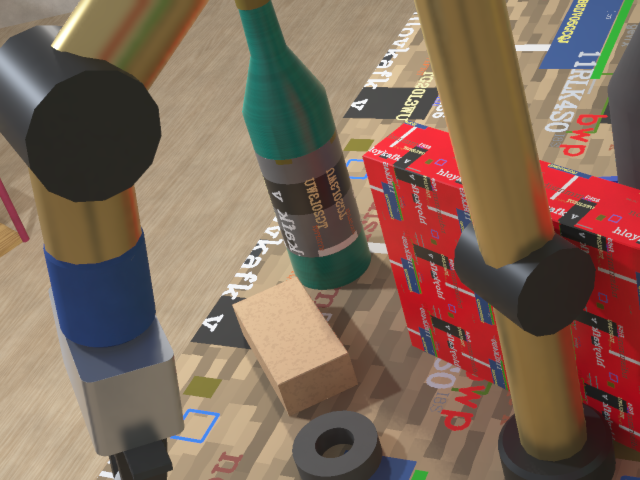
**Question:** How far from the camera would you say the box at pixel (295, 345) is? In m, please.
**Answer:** 1.015 m.

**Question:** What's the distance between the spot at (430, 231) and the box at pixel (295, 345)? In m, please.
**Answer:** 0.176 m.

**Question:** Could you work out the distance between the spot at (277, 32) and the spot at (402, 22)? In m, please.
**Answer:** 1.940 m.

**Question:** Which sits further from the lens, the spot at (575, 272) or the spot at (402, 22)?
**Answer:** The spot at (402, 22).

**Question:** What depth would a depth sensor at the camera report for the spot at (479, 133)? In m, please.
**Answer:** 0.685 m.

